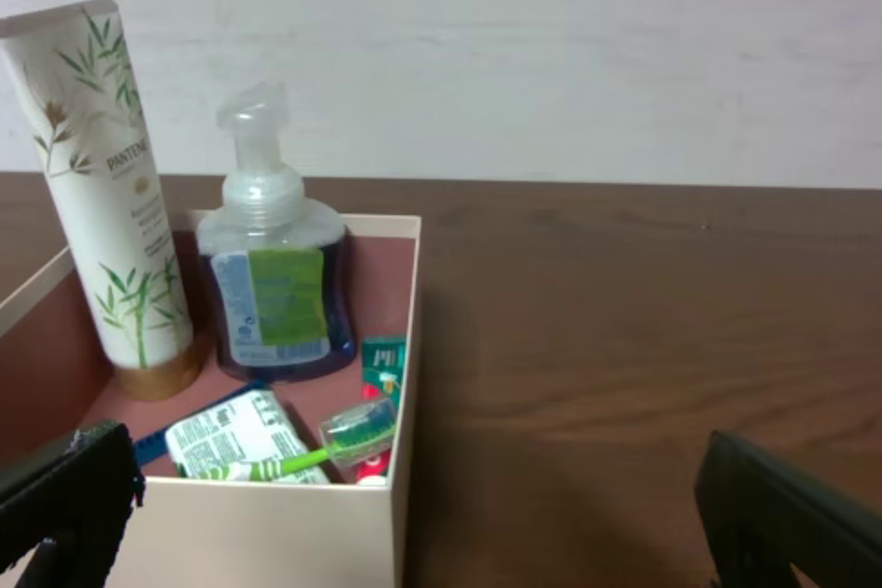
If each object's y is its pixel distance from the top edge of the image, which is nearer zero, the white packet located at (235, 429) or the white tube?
the white tube
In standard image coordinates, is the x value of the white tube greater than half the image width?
no
